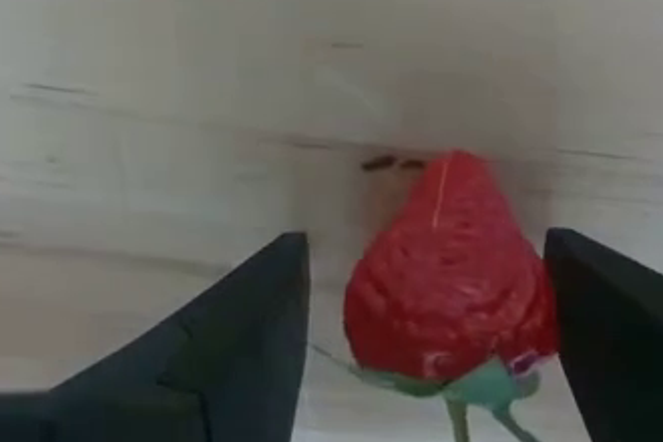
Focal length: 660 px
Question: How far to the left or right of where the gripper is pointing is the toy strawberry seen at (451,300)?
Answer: My estimate is 1 mm to the right.

